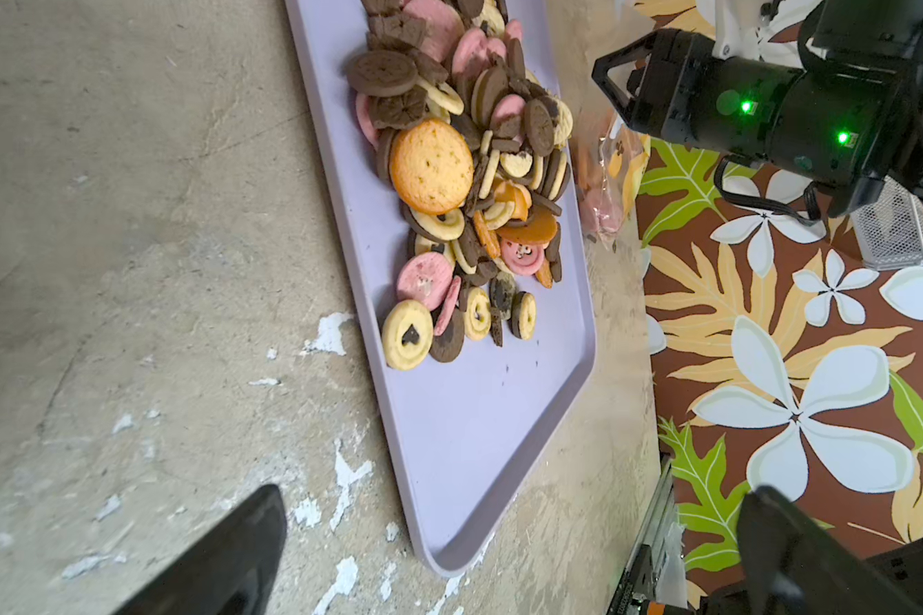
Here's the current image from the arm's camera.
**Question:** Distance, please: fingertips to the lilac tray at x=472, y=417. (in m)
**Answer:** 0.180 metres.

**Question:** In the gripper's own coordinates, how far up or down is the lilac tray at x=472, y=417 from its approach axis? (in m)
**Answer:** Down: 0.113 metres.

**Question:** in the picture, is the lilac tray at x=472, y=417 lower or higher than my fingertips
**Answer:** Higher.

